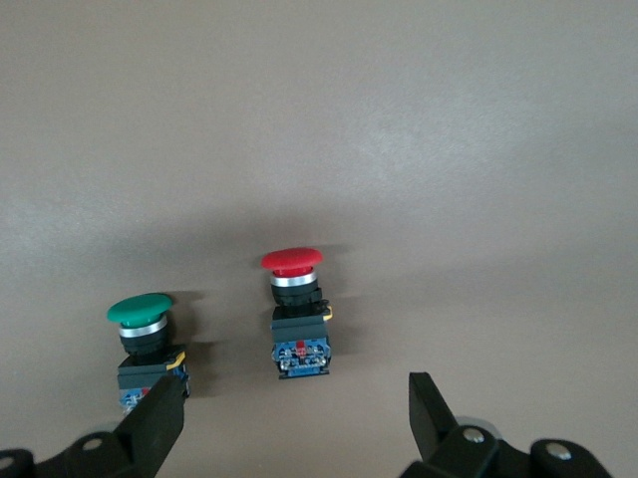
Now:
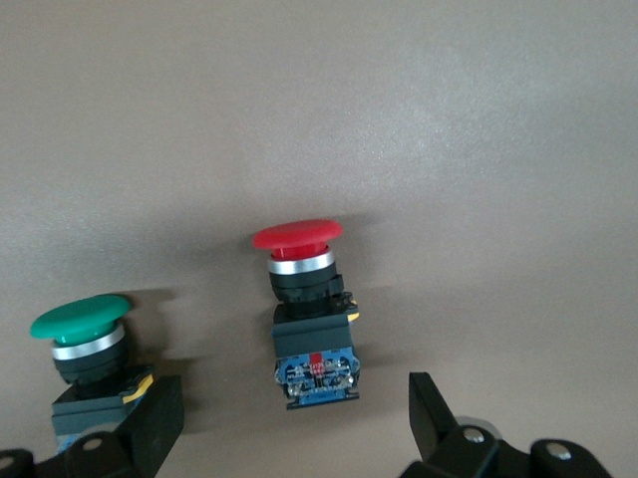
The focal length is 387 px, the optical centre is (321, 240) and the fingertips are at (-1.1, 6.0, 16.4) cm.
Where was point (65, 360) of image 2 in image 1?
[128, 338]
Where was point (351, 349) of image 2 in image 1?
[325, 339]
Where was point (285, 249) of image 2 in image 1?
[282, 270]
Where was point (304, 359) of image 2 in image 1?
[292, 345]
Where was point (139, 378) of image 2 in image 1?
[176, 353]
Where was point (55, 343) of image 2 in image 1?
[122, 325]
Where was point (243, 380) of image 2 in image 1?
[249, 358]
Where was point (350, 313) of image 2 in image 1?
[325, 314]
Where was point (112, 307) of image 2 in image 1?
[160, 303]
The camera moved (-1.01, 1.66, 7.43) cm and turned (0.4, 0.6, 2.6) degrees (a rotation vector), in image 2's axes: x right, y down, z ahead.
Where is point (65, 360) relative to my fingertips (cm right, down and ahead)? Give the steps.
Match in image 1: (128, 338)
Lens distortion: small
Corrected for the turn = (128, 338) rotated by (-0.4, -0.6, -2.6) degrees = (127, 350)
Disparity in x = 127 − 65 = 62 px
Pixels from centre = 127 − 321 = -194 px
Depth = (focal length × move right − pixels from centre × move ahead) / disparity = (387 × (-1.01) − (-194) × 7.43) / 62 = (-390.87 − (-1441.42)) / 62 = 1050.55 / 62 = 16.9 cm
Right of the camera = (x − centre x) × depth / focal length = (65 − 321) × 16.9 / 387 = -11.2 cm
Down from the camera = (y − centre y) × depth / focal length = (360 − 240) × 16.9 / 387 = 5.2 cm
From the fingertips = (right, down, depth) − fingertips = (-11.2, 5.2, 16.9) − (-1.1, 6.0, 16.4) = (-10.1, -0.8, 0.5) cm
If I closed now, would that point be between the fingertips? no
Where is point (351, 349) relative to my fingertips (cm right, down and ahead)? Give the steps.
Match in image 1: (325, 339)
Lens distortion: small
Corrected for the turn = (325, 339) rotated by (-0.4, -0.6, -2.6) degrees = (326, 342)
Disparity in x = 326 − 351 = -25 px
Pixels from centre = 326 − 321 = 5 px
Depth = (focal length × move right − pixels from centre × move ahead) / disparity = (387 × (-1.01) − 5 × 7.43) / (-25) = (-390.87 − 37.15) / (-25) = -428.02 / (-25) = 17.1 cm
Right of the camera = (x − centre x) × depth / focal length = (351 − 321) × 17.1 / 387 = 1.3 cm
Down from the camera = (y − centre y) × depth / focal length = (349 − 240) × 17.1 / 387 = 4.8 cm
From the fingertips = (right, down, depth) − fingertips = (1.3, 4.8, 17.1) − (-1.1, 6.0, 16.4) = (2.4, -1.2, 0.7) cm
If I closed now, would that point be between the fingertips? maybe
